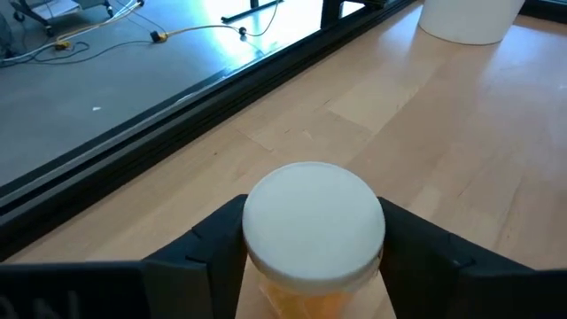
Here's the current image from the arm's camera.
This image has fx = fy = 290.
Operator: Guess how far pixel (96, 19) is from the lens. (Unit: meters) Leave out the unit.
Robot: 2.469
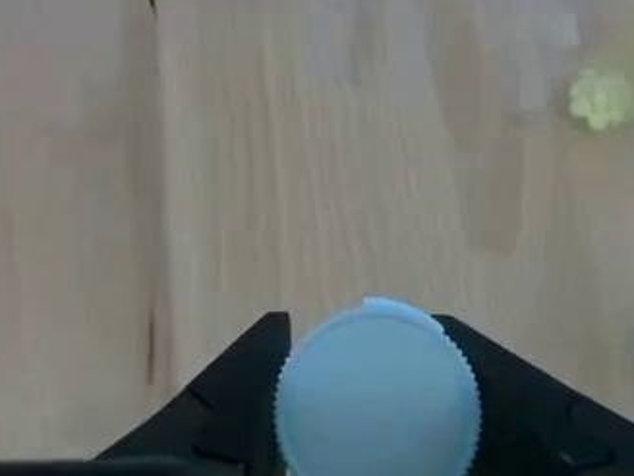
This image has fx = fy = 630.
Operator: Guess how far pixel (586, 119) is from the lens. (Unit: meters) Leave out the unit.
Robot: 0.207
